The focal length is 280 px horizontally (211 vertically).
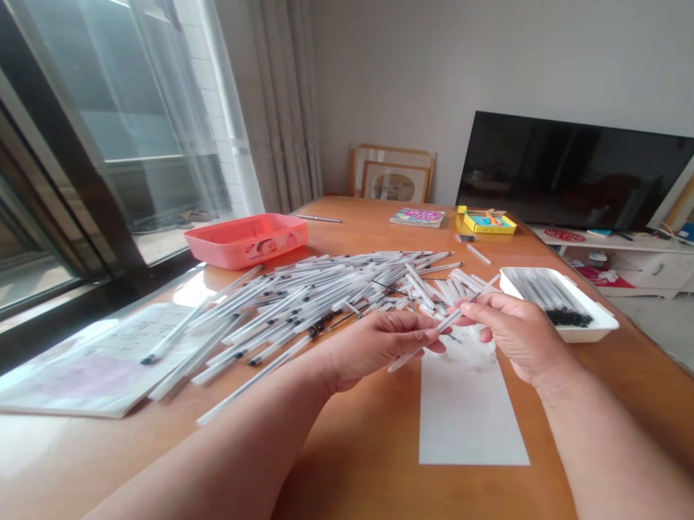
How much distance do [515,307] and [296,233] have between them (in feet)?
1.74

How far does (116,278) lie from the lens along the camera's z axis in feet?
3.59

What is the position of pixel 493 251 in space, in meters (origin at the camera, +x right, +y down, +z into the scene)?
(0.385, -0.031, 0.684)

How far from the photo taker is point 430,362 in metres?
0.36

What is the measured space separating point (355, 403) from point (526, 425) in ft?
0.60

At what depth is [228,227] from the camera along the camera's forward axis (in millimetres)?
739

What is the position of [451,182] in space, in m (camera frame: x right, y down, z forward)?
(0.589, -0.600, 1.519)

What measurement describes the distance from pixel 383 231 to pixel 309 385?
65.4 centimetres

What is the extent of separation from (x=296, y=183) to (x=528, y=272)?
1.11m

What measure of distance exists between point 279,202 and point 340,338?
3.752 feet

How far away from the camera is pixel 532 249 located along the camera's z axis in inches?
27.27

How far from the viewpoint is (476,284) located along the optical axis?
518mm

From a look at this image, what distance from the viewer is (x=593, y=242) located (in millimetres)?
1454

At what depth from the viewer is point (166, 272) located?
3.743ft

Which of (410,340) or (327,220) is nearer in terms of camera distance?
(410,340)

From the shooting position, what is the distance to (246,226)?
762mm

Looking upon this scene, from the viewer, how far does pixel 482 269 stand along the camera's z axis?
1.924ft

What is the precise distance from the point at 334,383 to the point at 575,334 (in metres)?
0.34

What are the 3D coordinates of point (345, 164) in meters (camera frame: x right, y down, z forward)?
(0.000, -0.792, 1.816)
